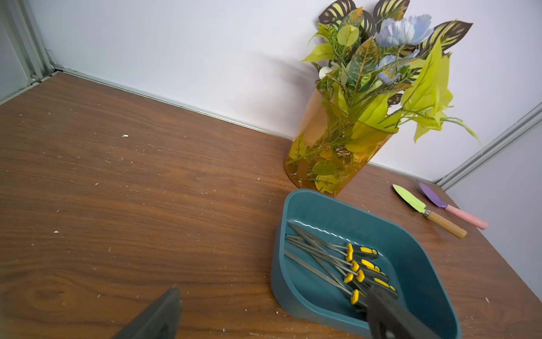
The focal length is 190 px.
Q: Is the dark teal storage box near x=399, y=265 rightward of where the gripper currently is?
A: yes
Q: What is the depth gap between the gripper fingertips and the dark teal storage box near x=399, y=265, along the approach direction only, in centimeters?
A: 17.1 cm
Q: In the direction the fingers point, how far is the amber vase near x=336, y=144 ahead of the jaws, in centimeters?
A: 26.5 cm
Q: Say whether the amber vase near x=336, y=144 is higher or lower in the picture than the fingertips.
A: higher
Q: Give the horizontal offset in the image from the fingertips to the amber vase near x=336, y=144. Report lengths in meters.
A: right 0.114 m
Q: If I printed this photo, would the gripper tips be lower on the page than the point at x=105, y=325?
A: no
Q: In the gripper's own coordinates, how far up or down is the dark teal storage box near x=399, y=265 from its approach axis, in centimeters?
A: down 17.7 cm
